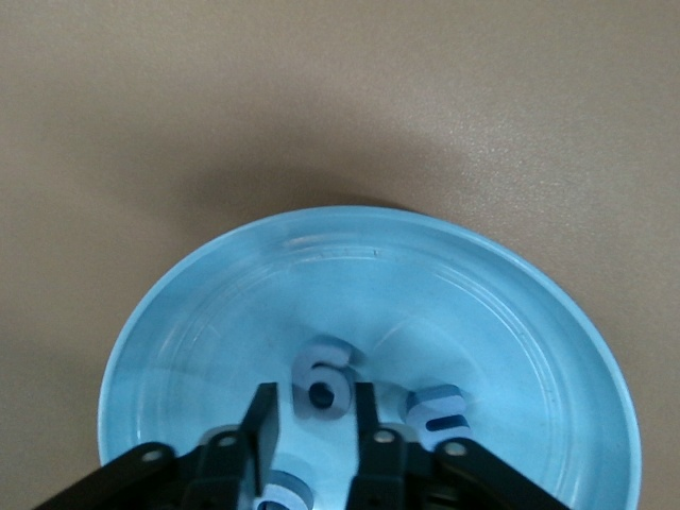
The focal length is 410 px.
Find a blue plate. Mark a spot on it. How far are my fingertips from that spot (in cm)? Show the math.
Where the fingertips would meet: at (315, 406), depth ≈ 16.4 cm
Blue plate: at (438, 305), depth ≈ 15.5 cm
Forward = object depth − fingertip depth = 15.5 − 16.4 = -0.9 cm
Right of the fingertips ≈ 4.7 cm
Down from the fingertips ≈ -4.1 cm
Total distance = √(forward² + right² + down²) = √((-0.9)² + 4.7² + (-4.1)²) = 6.3 cm
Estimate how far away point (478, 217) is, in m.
0.15
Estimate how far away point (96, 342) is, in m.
0.18
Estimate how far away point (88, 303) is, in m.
0.17
